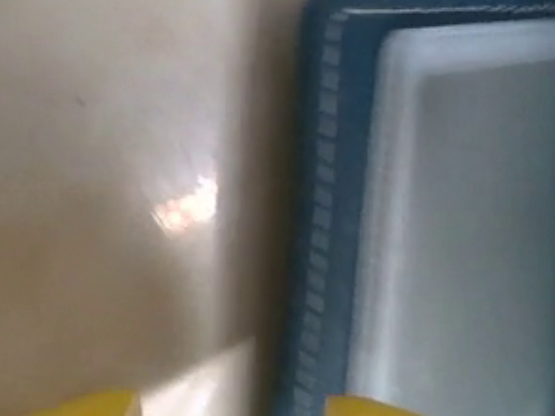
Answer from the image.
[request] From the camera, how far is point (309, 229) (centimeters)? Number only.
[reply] 10.3
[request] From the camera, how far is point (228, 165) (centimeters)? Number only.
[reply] 9.7
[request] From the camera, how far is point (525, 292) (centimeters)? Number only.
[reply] 13.7
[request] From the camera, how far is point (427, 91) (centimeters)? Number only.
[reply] 10.5
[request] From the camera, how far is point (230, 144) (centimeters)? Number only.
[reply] 9.6
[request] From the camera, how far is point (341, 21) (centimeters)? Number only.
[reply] 9.2
